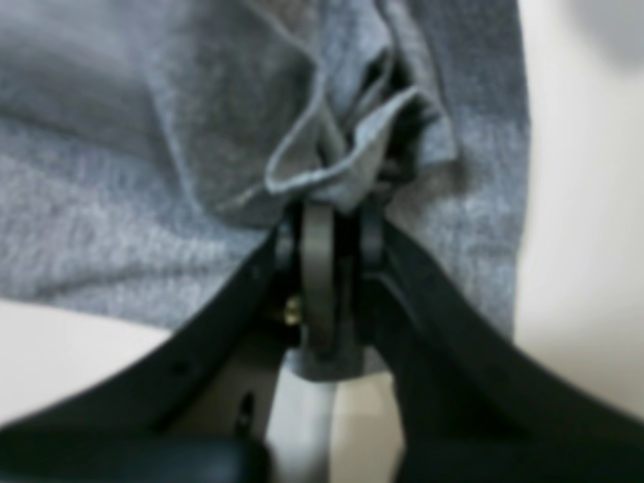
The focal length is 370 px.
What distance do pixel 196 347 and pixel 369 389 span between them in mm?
92

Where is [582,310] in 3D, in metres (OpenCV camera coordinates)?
(0.106, 0.028, 0.145)

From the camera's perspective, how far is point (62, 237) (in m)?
0.127

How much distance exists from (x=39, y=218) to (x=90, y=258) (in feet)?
0.074

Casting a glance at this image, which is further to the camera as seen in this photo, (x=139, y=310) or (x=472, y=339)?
(x=139, y=310)

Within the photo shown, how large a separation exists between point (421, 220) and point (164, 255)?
83mm

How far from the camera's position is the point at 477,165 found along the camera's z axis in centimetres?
12.9

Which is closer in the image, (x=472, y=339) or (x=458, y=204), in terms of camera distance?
(x=472, y=339)

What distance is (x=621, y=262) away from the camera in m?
0.143

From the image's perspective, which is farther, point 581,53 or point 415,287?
point 581,53

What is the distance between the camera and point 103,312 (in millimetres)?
127

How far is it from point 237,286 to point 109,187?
2.75 inches

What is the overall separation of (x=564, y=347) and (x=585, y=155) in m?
0.077

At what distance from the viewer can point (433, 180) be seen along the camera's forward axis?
0.121 metres

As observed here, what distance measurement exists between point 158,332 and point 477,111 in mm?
132

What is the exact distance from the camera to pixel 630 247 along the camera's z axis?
0.142 m

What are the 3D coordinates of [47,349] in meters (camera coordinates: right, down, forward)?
(-0.091, 0.036, 0.124)

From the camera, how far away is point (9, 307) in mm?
122

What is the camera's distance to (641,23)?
0.417ft

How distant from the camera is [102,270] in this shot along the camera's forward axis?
0.126 metres

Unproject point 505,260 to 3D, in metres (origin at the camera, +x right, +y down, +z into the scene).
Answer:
(0.068, 0.007, 0.134)
